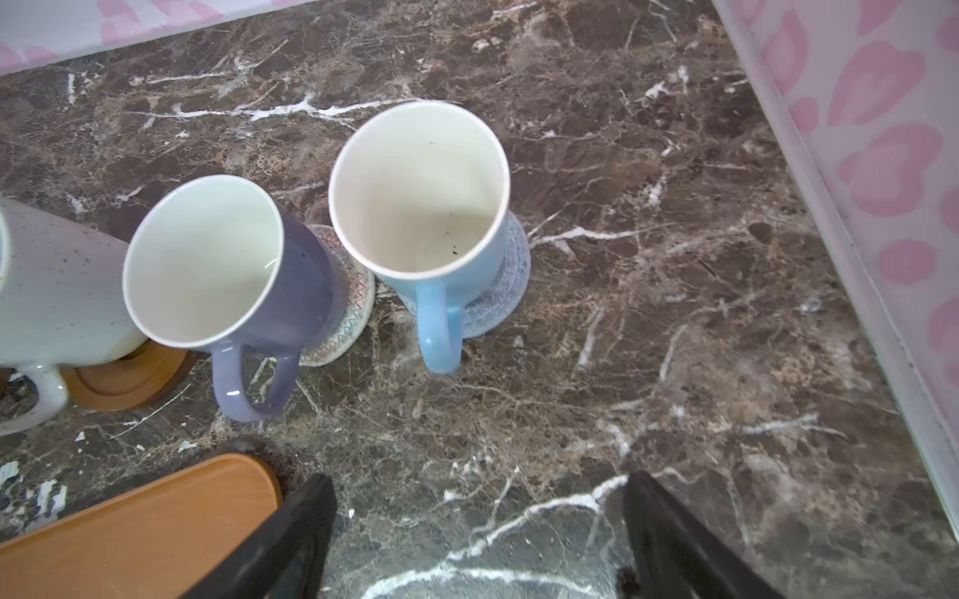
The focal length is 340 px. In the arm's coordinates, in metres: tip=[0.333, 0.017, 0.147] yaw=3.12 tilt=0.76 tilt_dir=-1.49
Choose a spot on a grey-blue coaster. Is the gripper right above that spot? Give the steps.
Grey-blue coaster: pixel (487, 310)
Spot straight below the gripper: (493, 440)
Gap right in the image ≈ -0.002 m
Gap up in the image ≈ 0.083 m
Image right, in the arm's axes = (cos(yaw), sin(yaw)) = (cos(3.12), sin(3.12)) = (-1.000, 0.022)
Image up, in the arm's axes = (-sin(yaw), cos(yaw)) = (-0.022, -1.000)
Move = gap right * image right + gap up * image up = -0.002 * (-1.000, 0.022) + 0.083 * (-0.022, -1.000) = (0.000, -0.083) m
Target = tip + move = (0.333, 0.017) + (0.000, -0.083) = (0.333, -0.066) m
Length of the move = sqrt(0.000^2 + (-0.083)^2) = 0.083 m
Lined up (within 0.02 m)? 0.083 >= 0.02, so no
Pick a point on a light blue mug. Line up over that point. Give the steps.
Light blue mug: pixel (421, 169)
Spot straight below the gripper: (493, 440)
Gap right in the image ≈ -0.035 m
Gap up in the image ≈ 0.145 m
Image right, in the arm's axes = (cos(yaw), sin(yaw)) = (cos(3.12), sin(3.12)) = (-1.000, 0.022)
Image up, in the arm's axes = (-sin(yaw), cos(yaw)) = (-0.022, -1.000)
Move = gap right * image right + gap up * image up = -0.035 * (-1.000, 0.022) + 0.145 * (-0.022, -1.000) = (0.032, -0.146) m
Target = tip + move = (0.333, 0.017) + (0.032, -0.146) = (0.365, -0.129) m
Length of the move = sqrt(0.032^2 + (-0.146)^2) = 0.149 m
Lined up already (within 0.02 m)? 0.149 >= 0.02, so no
